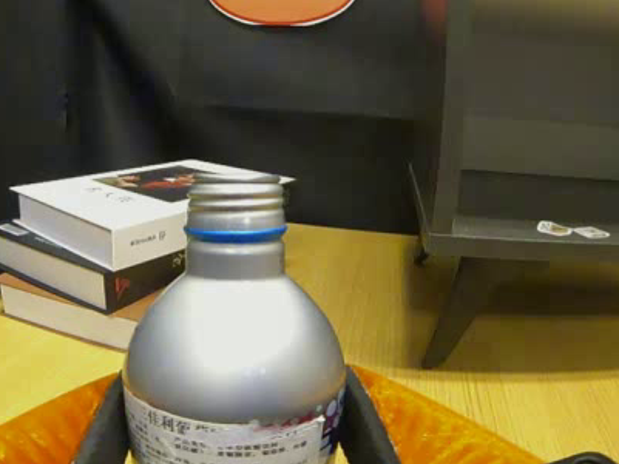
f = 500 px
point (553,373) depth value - 14 inches
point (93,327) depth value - 14 inches
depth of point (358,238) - 27 inches
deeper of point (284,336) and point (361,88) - point (361,88)
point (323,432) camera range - 5 inches
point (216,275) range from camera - 4 inches
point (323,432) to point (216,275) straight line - 2 inches
